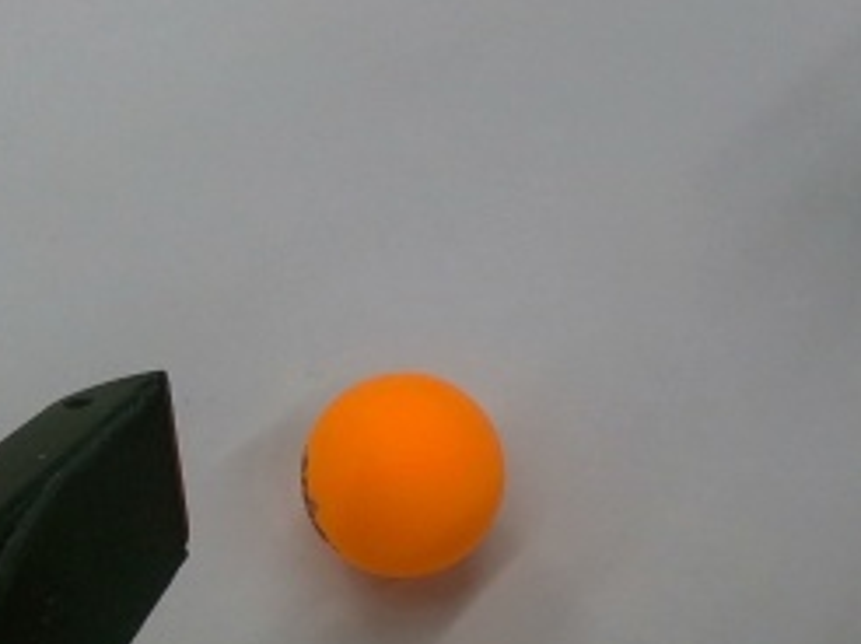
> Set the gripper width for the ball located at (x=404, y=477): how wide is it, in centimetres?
3.9 cm.
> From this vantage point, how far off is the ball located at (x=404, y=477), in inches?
5.5 in.
